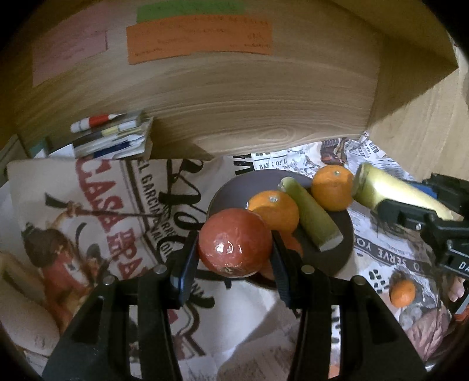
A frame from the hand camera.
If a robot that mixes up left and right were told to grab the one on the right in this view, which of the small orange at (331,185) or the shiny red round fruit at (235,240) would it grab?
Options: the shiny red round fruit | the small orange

the shiny red round fruit

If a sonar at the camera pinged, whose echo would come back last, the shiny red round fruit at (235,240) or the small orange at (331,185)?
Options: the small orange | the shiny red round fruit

the small orange

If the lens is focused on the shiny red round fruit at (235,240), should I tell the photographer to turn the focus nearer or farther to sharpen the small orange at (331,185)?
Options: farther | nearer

farther

